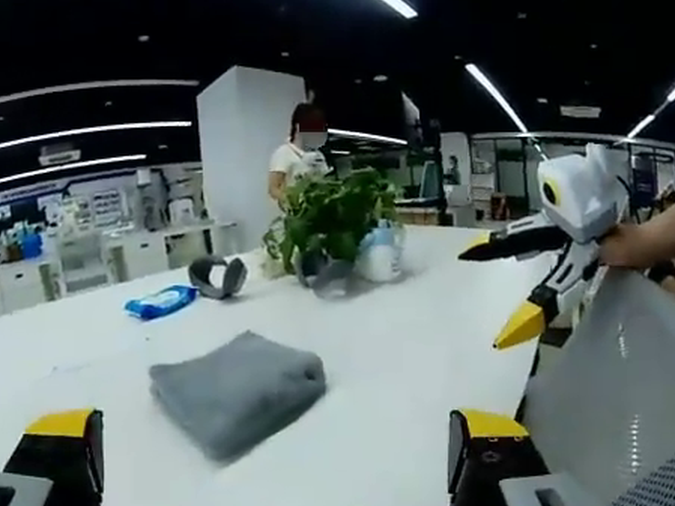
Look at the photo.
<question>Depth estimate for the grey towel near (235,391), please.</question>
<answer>316 mm.</answer>
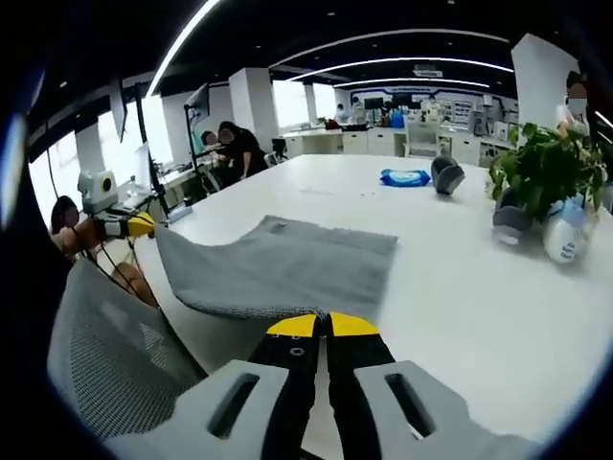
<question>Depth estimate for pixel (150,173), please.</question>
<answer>761 mm.</answer>
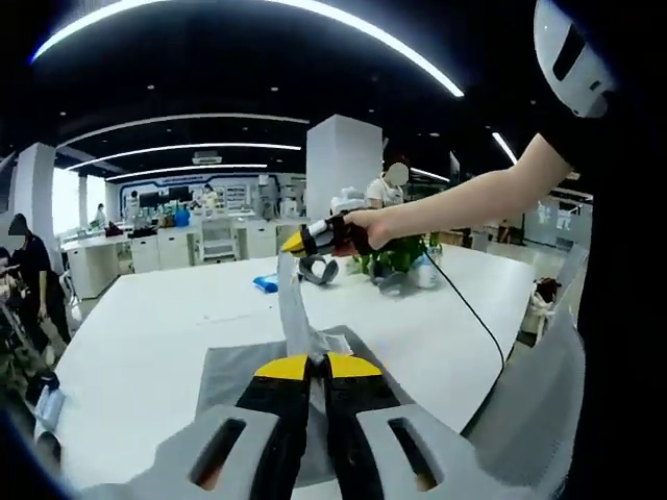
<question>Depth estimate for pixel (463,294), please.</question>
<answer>724 mm.</answer>
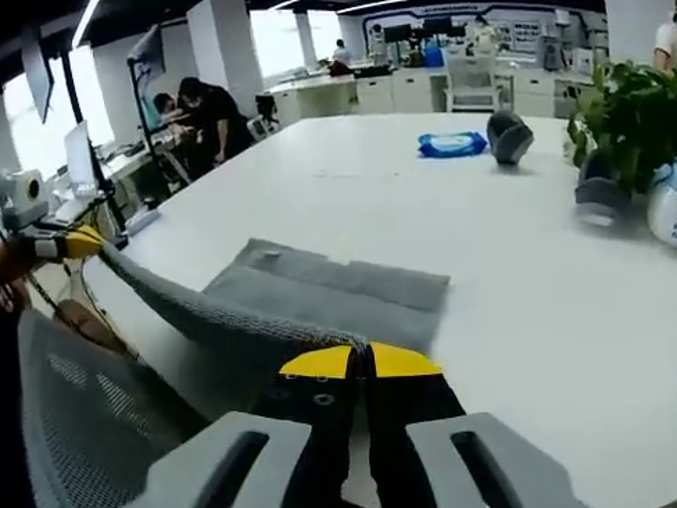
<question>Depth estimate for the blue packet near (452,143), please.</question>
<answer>664 mm.</answer>
